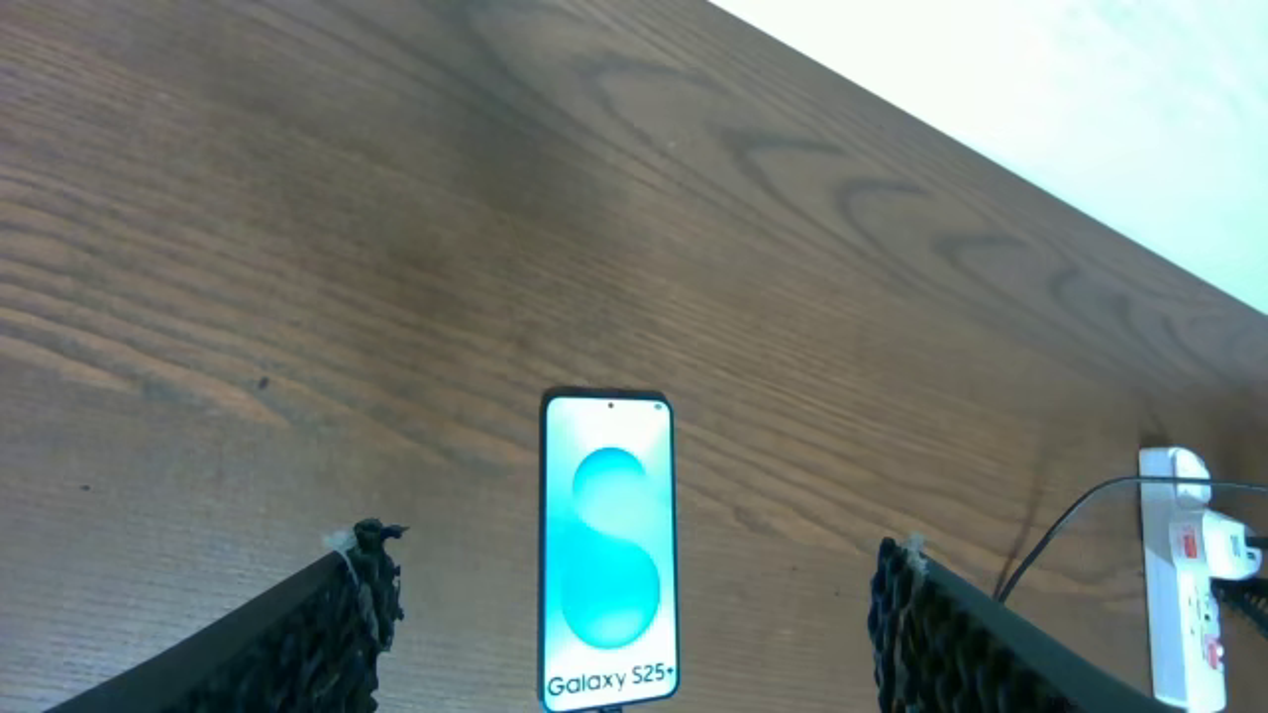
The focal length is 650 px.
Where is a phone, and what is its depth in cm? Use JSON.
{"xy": [609, 513], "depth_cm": 33.8}
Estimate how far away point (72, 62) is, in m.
0.282
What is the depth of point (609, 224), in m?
0.380
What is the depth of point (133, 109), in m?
0.288
